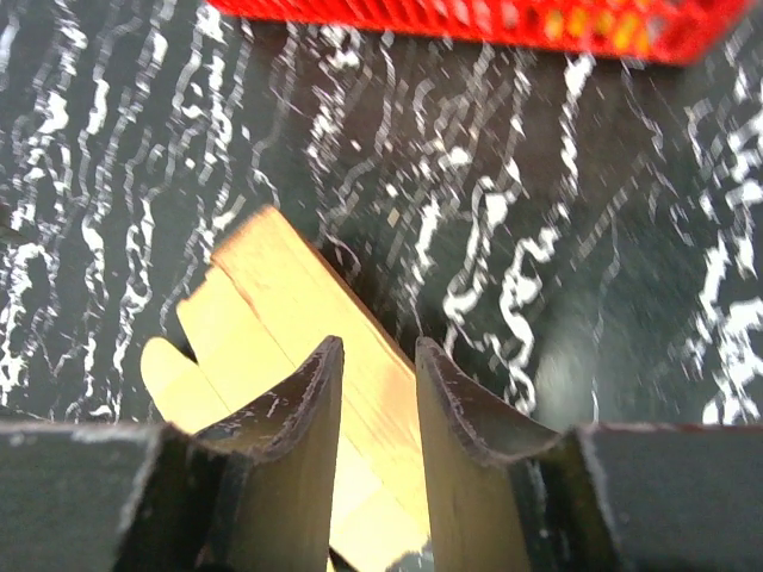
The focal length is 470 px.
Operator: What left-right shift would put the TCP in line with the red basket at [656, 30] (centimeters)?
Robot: right by 16.5 centimetres
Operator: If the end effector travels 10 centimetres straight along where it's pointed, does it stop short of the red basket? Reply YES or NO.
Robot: YES
